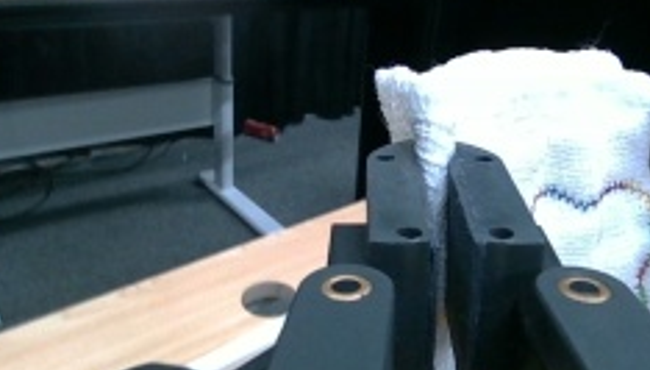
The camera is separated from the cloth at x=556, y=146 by 0.5 ft.
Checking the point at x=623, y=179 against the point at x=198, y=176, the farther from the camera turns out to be the point at x=198, y=176.
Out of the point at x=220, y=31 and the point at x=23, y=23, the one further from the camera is the point at x=220, y=31.
